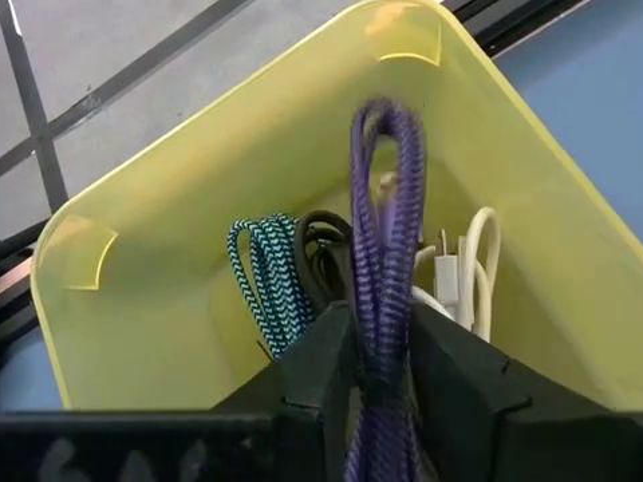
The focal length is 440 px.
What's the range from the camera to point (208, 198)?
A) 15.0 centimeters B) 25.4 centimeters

A

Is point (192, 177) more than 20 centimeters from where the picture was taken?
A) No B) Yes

A

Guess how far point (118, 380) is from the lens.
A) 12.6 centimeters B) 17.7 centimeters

A

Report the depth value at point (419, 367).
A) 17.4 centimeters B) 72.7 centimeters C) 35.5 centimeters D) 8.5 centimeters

D

